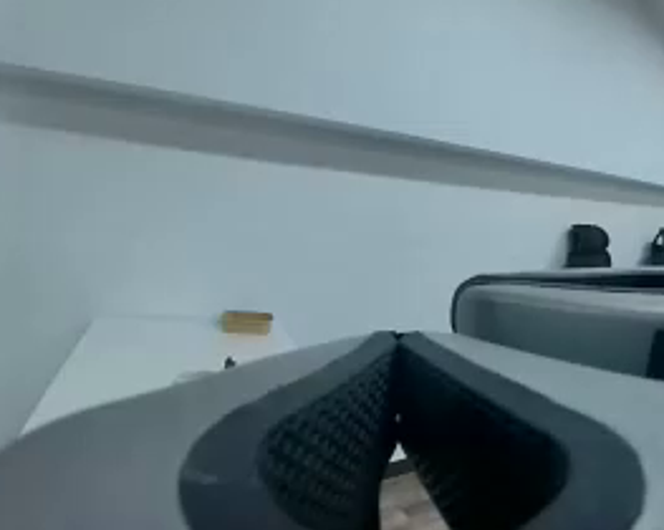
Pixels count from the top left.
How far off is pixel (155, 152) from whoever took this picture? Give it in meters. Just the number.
1.249
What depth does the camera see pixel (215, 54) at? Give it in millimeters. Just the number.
1113
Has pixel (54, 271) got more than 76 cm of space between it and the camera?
Yes
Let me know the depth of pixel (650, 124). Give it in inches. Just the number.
83.8
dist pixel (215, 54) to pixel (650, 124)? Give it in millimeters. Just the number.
2986
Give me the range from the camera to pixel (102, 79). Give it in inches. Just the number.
39.9
